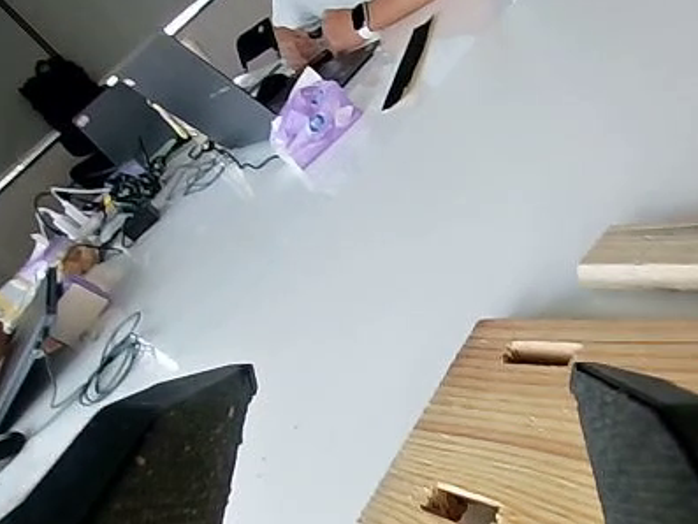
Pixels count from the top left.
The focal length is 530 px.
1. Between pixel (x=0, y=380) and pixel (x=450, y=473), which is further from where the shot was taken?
Pixel (x=0, y=380).
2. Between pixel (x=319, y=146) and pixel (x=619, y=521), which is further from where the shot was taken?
Pixel (x=319, y=146).
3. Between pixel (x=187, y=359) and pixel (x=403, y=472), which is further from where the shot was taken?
Pixel (x=187, y=359).
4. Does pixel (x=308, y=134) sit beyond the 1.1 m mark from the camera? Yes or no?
No.
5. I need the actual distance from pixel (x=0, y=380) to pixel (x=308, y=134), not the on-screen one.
0.592 m.
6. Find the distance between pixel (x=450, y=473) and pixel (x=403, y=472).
0.027 m.
